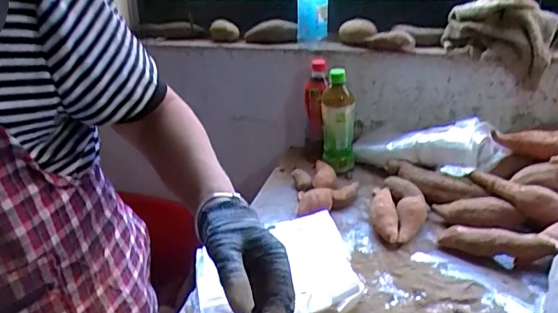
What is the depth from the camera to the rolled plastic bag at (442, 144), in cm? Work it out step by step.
Edges: (353, 146), (511, 153)
Physical size across the line of sight ≈ 30.4 cm
Apparent size = sqrt((511 - 353)^2 + (153 - 146)^2) = 158 px
Focal length ≈ 480 px
Depth = focal length * physical size / apparent size = 480 * 30.4 / 158 = 92.4 cm
